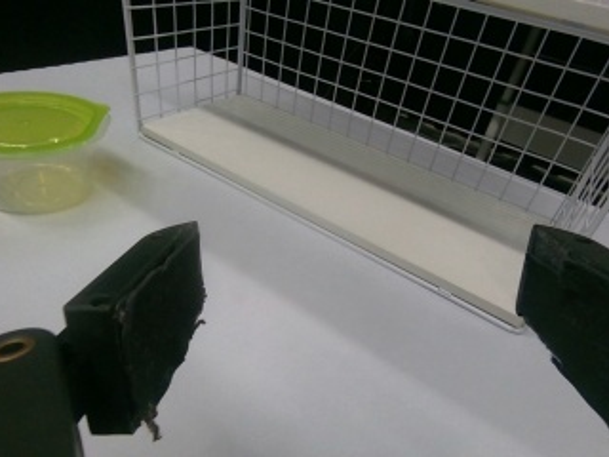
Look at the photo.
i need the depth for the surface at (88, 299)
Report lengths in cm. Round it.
Its depth is about 7 centimetres.

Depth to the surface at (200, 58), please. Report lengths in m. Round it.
It's roughly 0.67 metres from the lens.

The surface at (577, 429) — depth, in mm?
231 millimetres from the camera.

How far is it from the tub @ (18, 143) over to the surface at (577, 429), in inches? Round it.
Around 15 inches.

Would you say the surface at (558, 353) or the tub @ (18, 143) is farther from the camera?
The more distant is the tub @ (18, 143).

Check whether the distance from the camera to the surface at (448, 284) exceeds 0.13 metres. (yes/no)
yes

